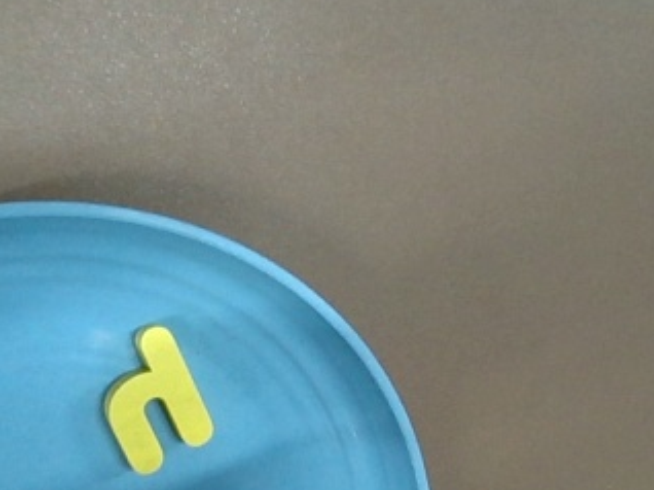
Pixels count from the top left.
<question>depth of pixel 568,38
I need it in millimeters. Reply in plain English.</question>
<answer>From the lens, pixel 568,38 is about 242 millimeters away.</answer>
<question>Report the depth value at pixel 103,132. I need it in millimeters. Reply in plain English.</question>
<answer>In this image, the depth of pixel 103,132 is roughly 196 millimeters.</answer>
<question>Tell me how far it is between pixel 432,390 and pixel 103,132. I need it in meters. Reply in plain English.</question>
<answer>Pixel 432,390 and pixel 103,132 sit about 0.120 meters from each other.</answer>
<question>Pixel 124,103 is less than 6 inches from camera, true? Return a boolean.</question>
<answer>false</answer>
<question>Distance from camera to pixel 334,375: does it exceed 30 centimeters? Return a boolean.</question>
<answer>false</answer>
